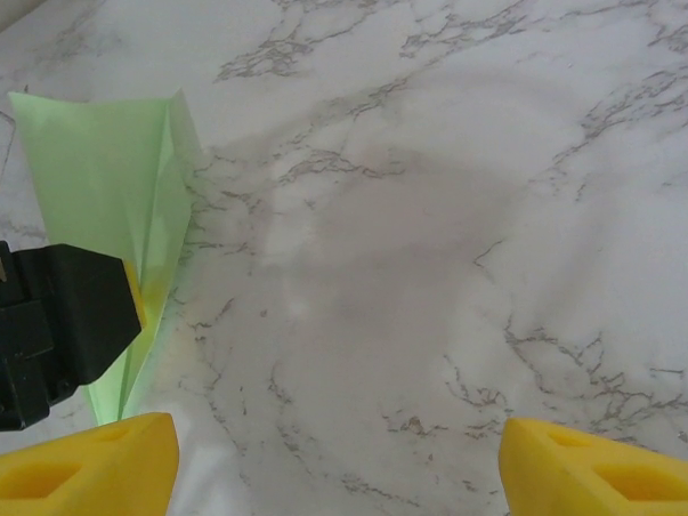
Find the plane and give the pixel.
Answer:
(108, 183)

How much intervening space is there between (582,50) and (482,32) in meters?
0.042

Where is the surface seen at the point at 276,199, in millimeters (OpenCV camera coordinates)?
(-33, -29, 221)

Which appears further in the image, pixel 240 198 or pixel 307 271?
pixel 240 198

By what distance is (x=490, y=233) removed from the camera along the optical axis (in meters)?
0.170

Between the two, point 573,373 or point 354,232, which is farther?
point 354,232

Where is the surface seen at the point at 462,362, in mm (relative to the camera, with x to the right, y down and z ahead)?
(43, 38, 162)

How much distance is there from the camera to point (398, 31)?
213 millimetres

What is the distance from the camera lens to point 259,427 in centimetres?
19.3

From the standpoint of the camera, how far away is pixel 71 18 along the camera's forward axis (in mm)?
370

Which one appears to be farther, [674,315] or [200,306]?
[200,306]

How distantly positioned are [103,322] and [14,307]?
4.1cm

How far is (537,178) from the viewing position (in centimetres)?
16.7

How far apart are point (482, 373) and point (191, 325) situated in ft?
0.470

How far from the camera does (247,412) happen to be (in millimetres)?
198

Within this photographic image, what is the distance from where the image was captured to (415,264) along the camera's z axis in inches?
7.08

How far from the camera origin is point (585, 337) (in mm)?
147

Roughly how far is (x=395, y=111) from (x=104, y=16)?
0.281 metres
